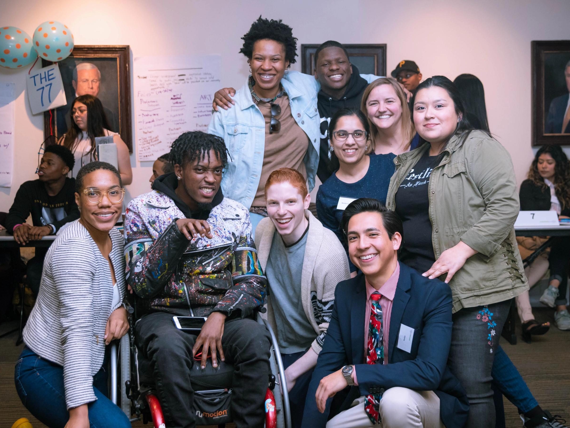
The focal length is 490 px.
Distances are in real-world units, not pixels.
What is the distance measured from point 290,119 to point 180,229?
1297 mm

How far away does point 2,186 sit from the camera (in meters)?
5.00

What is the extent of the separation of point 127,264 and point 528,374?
2.69 metres

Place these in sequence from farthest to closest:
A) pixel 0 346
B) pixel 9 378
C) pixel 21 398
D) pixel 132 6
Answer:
pixel 132 6 → pixel 0 346 → pixel 9 378 → pixel 21 398

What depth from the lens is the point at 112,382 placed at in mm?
1650

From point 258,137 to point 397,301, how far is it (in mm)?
1388

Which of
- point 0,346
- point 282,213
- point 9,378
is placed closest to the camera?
point 282,213

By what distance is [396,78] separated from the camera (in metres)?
5.05

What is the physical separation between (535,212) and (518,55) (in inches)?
85.6

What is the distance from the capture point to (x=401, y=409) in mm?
1602

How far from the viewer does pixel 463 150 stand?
1.91m

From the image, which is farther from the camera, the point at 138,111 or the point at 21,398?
the point at 138,111

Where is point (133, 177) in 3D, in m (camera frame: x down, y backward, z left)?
(-0.38, -5.11, 1.59)

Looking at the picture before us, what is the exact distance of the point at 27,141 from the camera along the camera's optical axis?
499cm

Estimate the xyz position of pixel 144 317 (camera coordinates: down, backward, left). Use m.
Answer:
(0.40, -1.87, 0.54)

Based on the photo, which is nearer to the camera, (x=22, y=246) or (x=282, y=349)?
(x=282, y=349)

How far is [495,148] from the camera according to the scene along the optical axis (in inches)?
73.8

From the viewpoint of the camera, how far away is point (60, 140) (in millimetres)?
4748

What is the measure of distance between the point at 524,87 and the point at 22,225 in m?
5.01

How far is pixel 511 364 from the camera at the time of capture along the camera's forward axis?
2052mm

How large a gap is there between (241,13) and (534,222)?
343 centimetres

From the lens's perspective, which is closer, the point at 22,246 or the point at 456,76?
the point at 22,246

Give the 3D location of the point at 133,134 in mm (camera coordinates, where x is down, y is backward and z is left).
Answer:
(-822, -5032, 1573)
